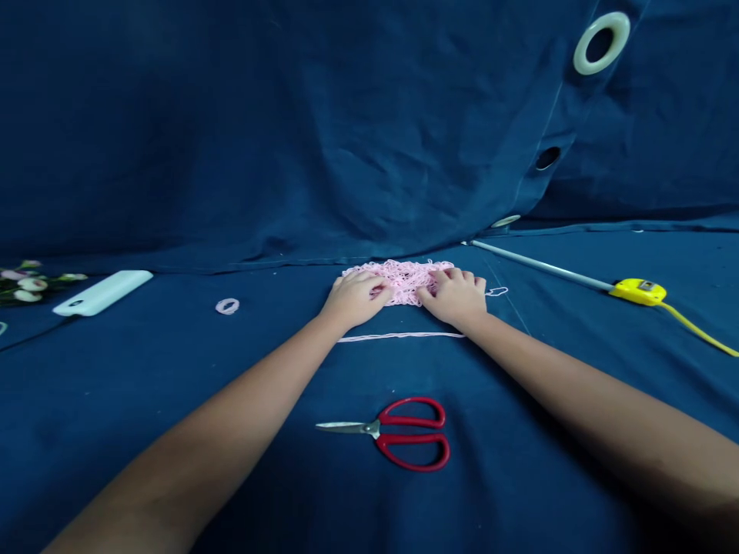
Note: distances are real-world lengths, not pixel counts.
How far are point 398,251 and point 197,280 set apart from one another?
1.509 feet

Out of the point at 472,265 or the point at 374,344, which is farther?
the point at 472,265

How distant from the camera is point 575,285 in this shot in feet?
1.397

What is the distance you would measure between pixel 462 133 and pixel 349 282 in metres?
0.376

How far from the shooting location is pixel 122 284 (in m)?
0.542

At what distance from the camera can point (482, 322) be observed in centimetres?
32.4

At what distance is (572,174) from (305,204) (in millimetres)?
553

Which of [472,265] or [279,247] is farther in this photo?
[279,247]

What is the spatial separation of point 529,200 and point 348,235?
0.409 m

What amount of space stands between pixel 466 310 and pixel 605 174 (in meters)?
0.508

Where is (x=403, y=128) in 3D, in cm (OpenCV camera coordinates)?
(5.6, -31.9, 38.3)

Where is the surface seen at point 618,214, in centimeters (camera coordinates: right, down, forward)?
(63.7, -21.2, 56.7)

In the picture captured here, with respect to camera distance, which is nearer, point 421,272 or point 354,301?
point 354,301

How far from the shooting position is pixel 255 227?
0.544 meters

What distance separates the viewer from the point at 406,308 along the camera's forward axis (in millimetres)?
421

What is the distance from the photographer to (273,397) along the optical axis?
0.273 meters

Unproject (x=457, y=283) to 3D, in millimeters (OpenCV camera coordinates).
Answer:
(149, 16, 399)

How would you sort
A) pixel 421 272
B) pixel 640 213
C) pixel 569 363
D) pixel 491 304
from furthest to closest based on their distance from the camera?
pixel 640 213 → pixel 421 272 → pixel 491 304 → pixel 569 363

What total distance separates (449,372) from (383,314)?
152 mm

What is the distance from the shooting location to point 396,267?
506mm

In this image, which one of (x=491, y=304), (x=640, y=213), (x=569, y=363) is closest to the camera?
(x=569, y=363)

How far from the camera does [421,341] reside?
36.4cm

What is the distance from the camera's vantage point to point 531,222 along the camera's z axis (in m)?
0.610
